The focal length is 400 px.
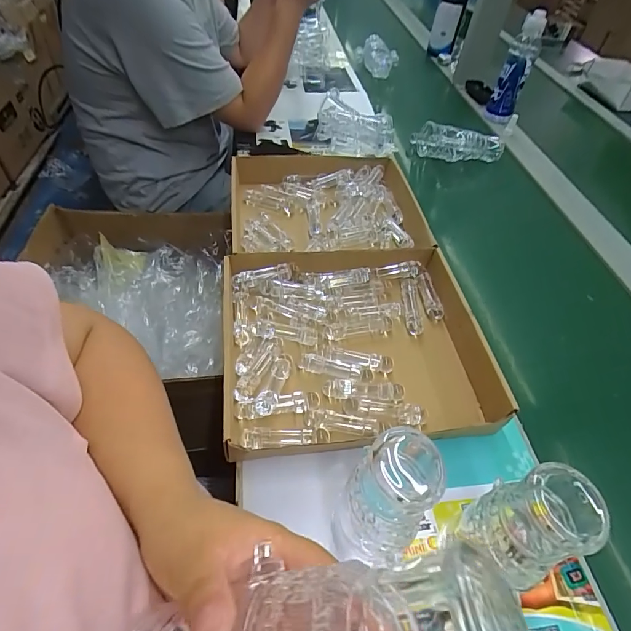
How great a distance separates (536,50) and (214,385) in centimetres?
109.5

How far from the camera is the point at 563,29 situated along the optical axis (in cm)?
170.7

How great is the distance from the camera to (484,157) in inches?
35.59

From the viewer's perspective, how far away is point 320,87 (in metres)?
1.127

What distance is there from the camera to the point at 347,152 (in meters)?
0.801

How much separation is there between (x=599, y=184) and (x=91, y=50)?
185.2 cm

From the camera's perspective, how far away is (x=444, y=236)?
1.068 meters

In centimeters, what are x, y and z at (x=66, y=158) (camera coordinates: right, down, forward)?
(-129.7, -81.6, 207.9)

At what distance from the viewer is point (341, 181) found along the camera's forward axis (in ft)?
2.475

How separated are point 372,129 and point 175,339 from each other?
0.535m

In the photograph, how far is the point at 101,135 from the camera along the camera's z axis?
0.875 m

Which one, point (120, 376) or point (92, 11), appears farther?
point (92, 11)

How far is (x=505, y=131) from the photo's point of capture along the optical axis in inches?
39.70

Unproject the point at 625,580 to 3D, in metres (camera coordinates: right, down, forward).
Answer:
(0.304, 0.259, 0.390)

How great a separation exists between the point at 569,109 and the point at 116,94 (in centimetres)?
143.0

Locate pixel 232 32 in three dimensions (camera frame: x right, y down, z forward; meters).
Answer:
(-0.224, -0.761, 1.071)

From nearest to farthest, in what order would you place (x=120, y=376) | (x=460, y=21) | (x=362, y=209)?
(x=120, y=376), (x=362, y=209), (x=460, y=21)

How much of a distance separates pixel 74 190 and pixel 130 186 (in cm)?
148.0

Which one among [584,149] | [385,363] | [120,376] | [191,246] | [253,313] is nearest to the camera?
[120,376]

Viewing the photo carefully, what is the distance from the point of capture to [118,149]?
89.6cm

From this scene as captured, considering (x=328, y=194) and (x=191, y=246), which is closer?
(x=328, y=194)

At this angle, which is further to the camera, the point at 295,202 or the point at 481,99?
the point at 481,99

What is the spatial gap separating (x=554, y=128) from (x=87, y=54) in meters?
1.569
